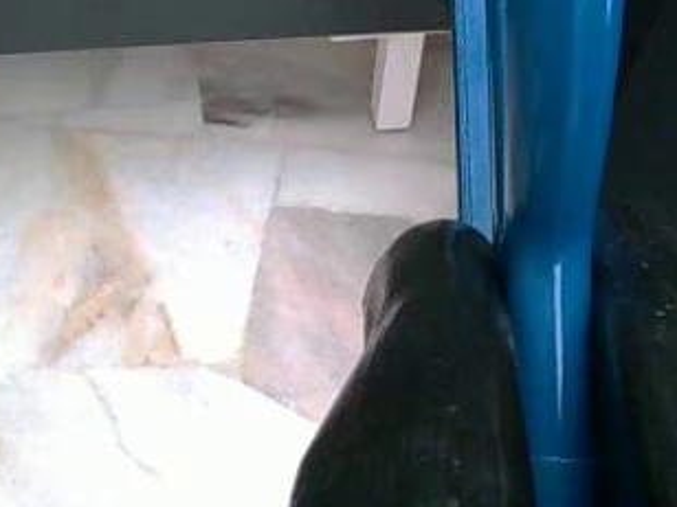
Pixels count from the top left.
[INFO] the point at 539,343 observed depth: 3 in
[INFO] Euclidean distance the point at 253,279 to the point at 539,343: 33 in
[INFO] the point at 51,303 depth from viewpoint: 35 in
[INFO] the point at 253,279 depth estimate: 36 in
